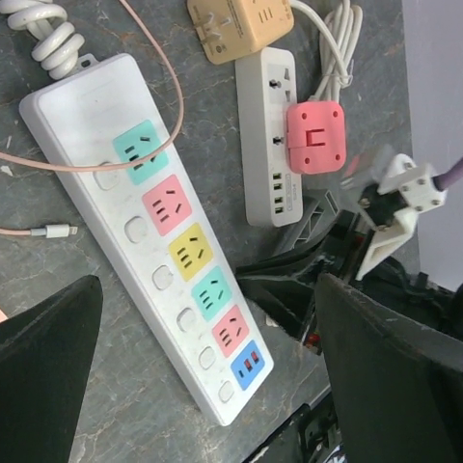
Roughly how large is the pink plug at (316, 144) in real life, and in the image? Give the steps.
Real size ≈ 6.4 cm
Endpoints: (315, 101), (317, 172)
Size in the image = √((317 - 315)² + (172 - 101)²) = 71 px
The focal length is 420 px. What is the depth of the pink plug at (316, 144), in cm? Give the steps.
Depth = focal length × real size / size in the image = 420 × 6.4 / 71 = 37.9 cm
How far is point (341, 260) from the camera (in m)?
0.28
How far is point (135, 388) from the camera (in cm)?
32.8
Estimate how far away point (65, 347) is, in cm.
11.2
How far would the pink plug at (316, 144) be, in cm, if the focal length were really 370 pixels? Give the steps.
Depth = focal length × real size / size in the image = 370 × 6.4 / 71 = 33.4 cm
